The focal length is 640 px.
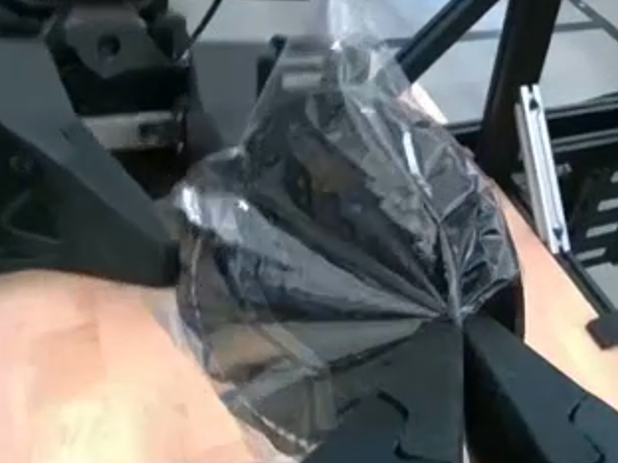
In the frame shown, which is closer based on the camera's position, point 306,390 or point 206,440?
point 306,390

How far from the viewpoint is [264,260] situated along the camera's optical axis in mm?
118

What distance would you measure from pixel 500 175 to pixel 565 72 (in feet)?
6.760

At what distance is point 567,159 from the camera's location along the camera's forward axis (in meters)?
0.634

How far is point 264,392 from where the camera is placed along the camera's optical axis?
11.8cm

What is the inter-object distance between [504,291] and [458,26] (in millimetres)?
433

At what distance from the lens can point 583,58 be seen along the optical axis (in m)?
2.499

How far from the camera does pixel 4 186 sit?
0.538ft

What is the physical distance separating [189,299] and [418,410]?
67mm

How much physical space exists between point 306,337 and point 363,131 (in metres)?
0.037

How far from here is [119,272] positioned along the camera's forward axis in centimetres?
14.1

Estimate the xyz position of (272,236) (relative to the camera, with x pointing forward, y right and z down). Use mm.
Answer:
(119, -6, 1)

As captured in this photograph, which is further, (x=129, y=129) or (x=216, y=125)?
(x=129, y=129)

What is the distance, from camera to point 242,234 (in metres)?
0.122

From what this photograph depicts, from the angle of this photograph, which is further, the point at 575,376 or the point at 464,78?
the point at 464,78

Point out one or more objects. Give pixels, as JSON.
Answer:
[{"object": "dark round clear-wrapped disc", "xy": [343, 246]}]

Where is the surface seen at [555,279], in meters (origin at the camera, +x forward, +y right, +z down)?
(0.523, 0.209, 0.041)

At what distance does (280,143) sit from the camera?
0.119m
